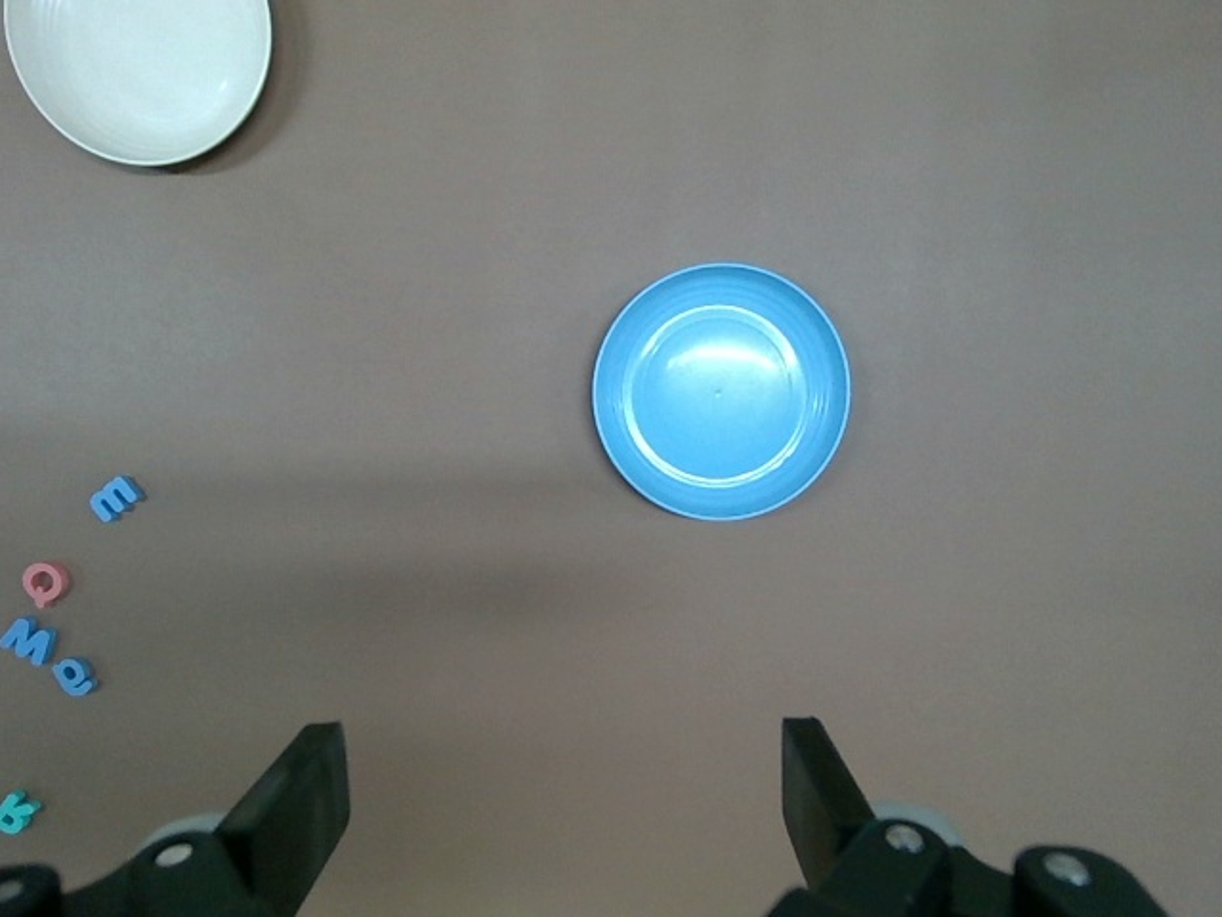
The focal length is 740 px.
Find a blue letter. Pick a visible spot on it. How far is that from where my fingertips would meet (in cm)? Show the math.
Where the fingertips would meet: pixel (566, 730), depth ≈ 16.4 cm
Blue letter: pixel (111, 501), depth ≈ 60.0 cm
Ahead = object depth - fingertip depth = 60.0 - 16.4 = 43.6 cm
Right of the fingertips ≈ -40.2 cm
Down from the fingertips ≈ -2.7 cm
Total distance = √(ahead² + right² + down²) = √(43.6² + (-40.2)² + (-2.7)²) = 59.4 cm
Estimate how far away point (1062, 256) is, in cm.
57.2
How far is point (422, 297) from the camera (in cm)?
58.5
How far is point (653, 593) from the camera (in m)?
0.607
